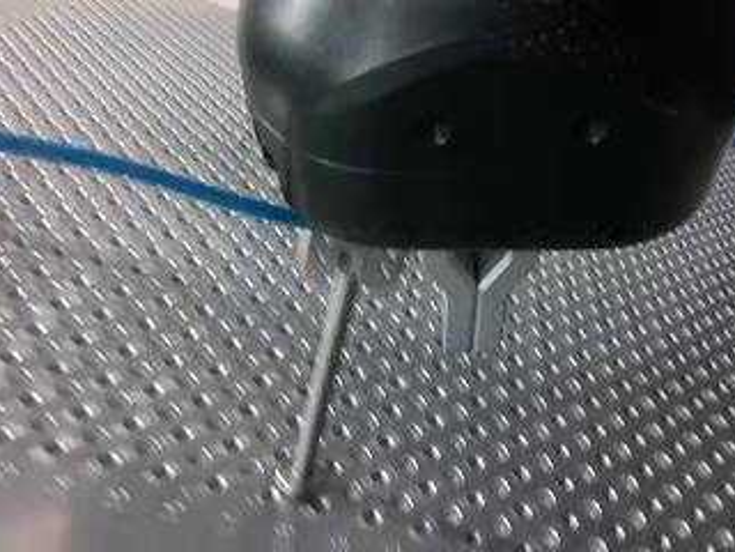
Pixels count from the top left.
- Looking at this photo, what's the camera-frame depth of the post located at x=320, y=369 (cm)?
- It's 23.7 cm away.
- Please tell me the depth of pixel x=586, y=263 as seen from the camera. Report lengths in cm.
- Looks like 47.0 cm.
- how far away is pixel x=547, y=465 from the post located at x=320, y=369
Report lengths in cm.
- My estimate is 13.3 cm.
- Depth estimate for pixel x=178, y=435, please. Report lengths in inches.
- Estimated at 11.2 in.
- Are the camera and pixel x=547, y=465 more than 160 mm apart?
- yes
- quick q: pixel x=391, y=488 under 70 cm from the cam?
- yes
